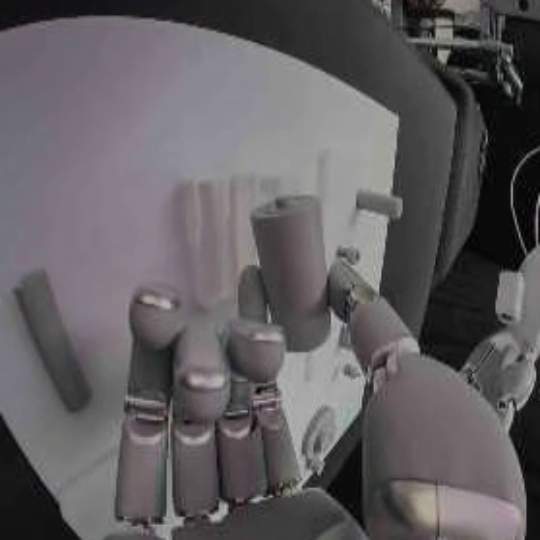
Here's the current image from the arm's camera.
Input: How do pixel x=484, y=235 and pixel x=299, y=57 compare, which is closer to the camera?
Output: Pixel x=299, y=57 is nearer.
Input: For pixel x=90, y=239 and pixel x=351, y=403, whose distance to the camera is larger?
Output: Pixel x=351, y=403, by depth.
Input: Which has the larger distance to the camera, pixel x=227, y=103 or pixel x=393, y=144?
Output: Pixel x=393, y=144 is the more distant one.
